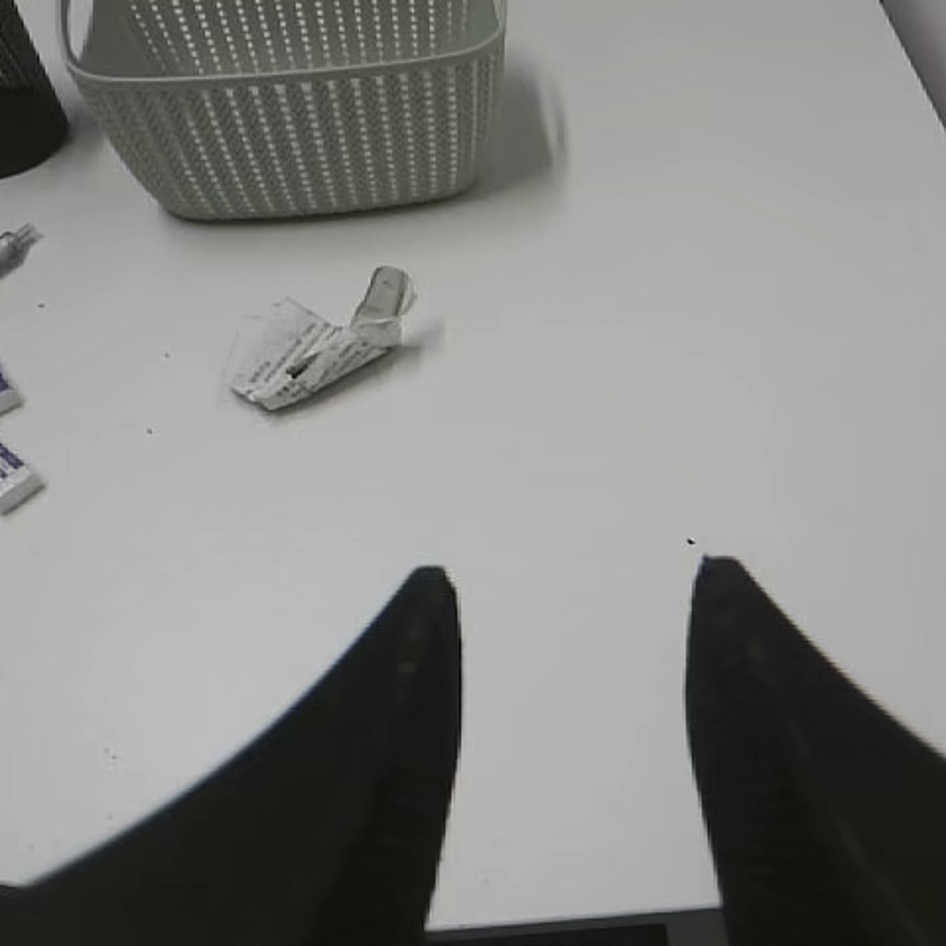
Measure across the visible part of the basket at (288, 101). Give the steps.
Physical span ≈ 24.4 cm
Edge pixels: (91, 111), (544, 111)
Span in the image = 544 - 91 = 453 px
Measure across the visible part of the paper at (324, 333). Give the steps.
Physical span ≈ 9.5 cm
Edge pixels: (227, 389), (411, 285)
Span in the image = sqrt((411 - 227)^2 + (389 - 285)^2) = 211 px
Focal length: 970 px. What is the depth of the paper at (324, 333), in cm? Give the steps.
Depth = focal length * physical span / span in the image = 970 * 9.5 / 211 = 43.7 cm
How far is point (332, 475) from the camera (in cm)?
40.9
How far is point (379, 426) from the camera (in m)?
0.425
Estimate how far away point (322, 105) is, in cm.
44.9
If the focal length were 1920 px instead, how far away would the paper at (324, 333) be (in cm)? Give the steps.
Depth = focal length * physical span / span in the image = 1920 * 9.5 / 211 = 86.4 cm
